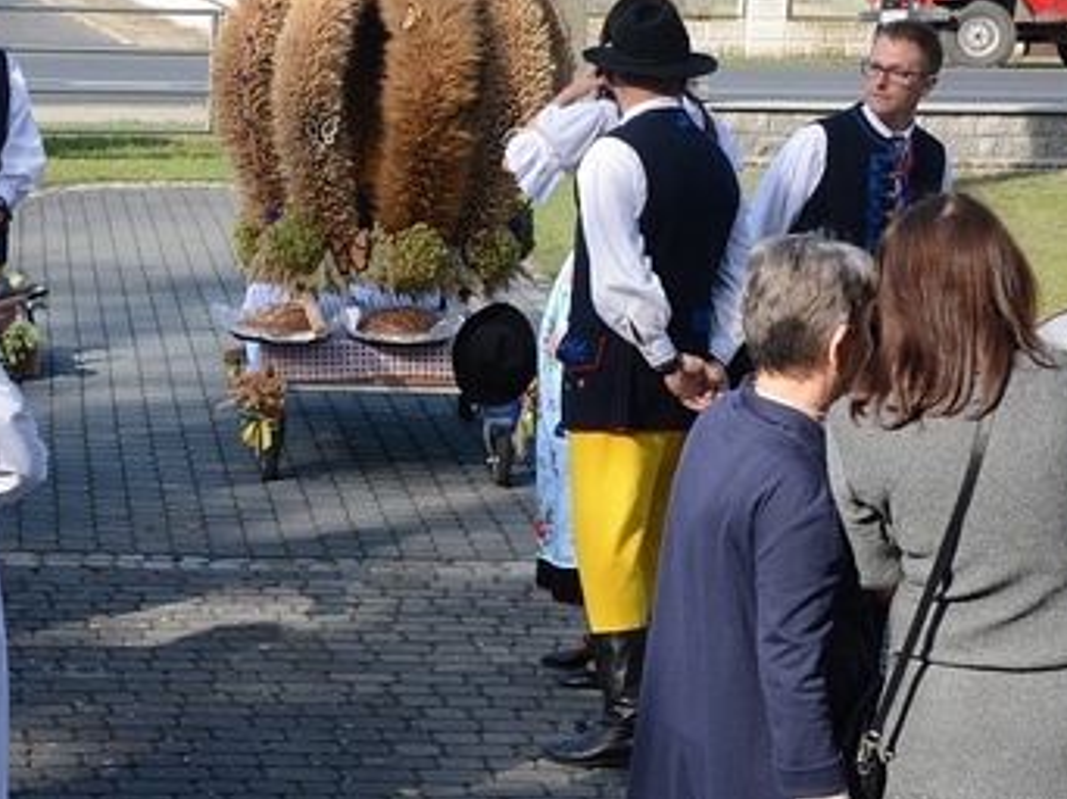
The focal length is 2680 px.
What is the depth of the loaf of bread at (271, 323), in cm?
1078.1
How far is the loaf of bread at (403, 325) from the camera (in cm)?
1073.4
